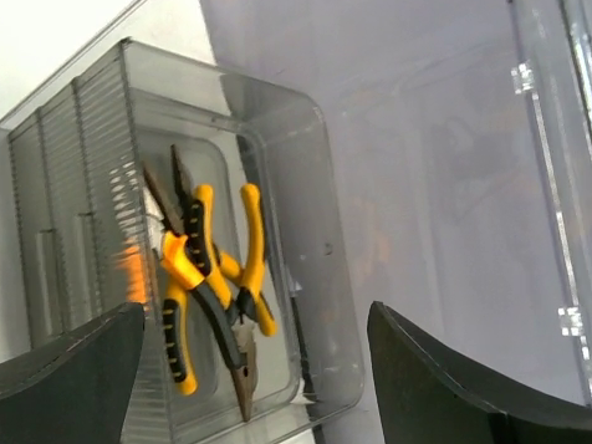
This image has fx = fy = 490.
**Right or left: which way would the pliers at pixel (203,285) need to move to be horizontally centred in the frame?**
Right.

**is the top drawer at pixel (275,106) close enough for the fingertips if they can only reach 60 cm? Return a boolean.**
True

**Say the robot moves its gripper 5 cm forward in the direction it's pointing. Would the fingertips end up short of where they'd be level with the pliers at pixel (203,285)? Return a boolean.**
True

